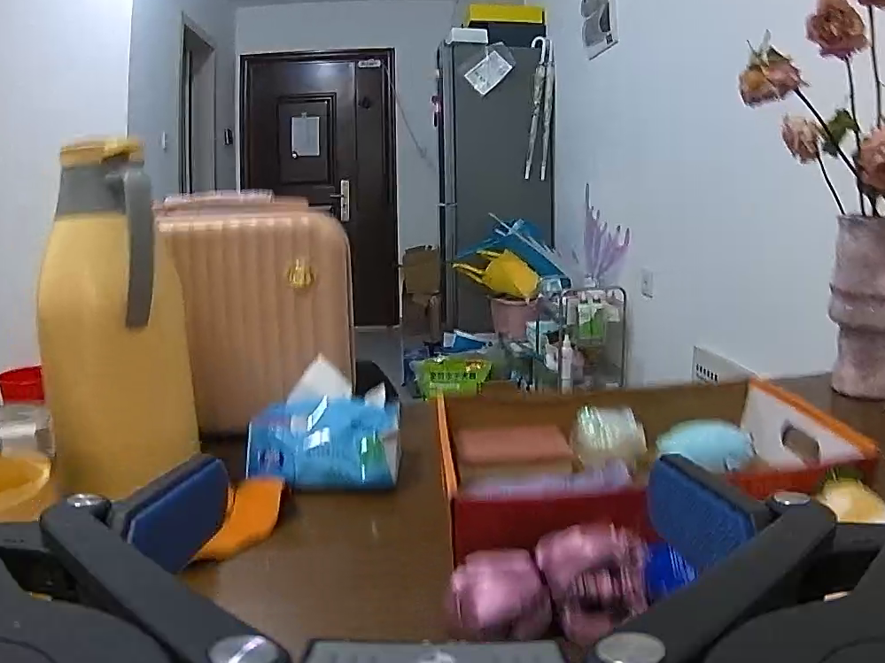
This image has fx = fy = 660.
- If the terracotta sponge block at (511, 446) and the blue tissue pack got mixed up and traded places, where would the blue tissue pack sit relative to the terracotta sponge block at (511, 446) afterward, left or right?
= right
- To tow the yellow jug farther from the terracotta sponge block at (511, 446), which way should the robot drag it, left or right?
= left
